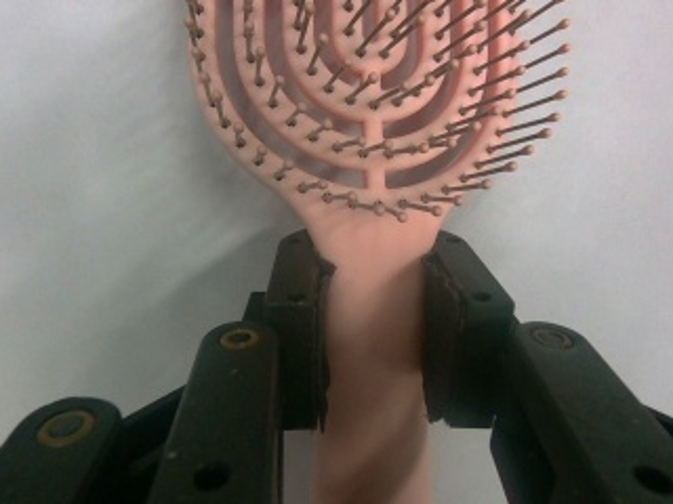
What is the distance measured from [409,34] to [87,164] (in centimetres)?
7.7

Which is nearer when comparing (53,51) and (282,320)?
(282,320)

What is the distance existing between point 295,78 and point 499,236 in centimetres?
6.4

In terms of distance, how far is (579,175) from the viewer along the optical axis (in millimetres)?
114

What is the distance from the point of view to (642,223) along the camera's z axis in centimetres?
11.6

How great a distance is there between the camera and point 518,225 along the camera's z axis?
0.114m

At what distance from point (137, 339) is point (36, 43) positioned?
0.072m

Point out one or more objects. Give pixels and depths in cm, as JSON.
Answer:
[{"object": "hairbrush", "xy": [375, 95], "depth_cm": 8.0}]

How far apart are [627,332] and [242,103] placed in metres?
0.110

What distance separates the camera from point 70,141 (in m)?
0.104

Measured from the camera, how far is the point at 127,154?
0.346 ft

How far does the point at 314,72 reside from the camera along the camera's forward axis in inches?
3.08

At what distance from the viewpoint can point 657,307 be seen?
11.8cm

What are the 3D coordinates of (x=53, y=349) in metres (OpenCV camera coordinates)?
(-0.068, 0.024, 0.108)

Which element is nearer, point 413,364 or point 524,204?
point 413,364

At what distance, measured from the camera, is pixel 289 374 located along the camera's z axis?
7.6cm

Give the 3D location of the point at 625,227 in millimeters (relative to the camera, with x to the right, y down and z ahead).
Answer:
(73, -6, 116)
